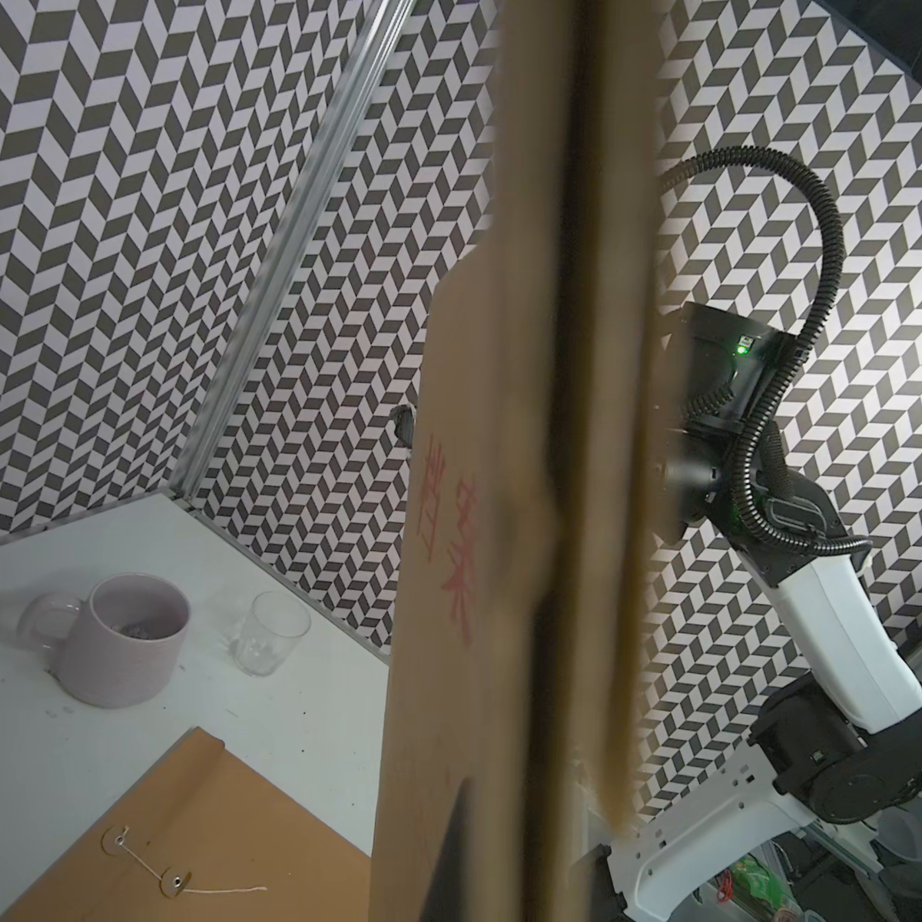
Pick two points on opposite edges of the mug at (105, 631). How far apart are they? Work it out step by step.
Real span ≈ 11.4 cm
Edge pixels: (94, 587), (125, 705)
Apparent span = sqrt((125 - 94)^2 + (705 - 587)^2) = 122 px
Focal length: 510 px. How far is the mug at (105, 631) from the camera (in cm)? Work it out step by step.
Depth = focal length * real span / apparent span = 510 * 11.4 / 122 = 47.7 cm
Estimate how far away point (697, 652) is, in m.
0.761
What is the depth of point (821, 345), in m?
0.637
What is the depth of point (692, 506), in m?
0.320
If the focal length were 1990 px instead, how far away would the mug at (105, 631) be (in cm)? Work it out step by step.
Depth = focal length * real span / apparent span = 1990 * 11.4 / 122 = 186.0 cm
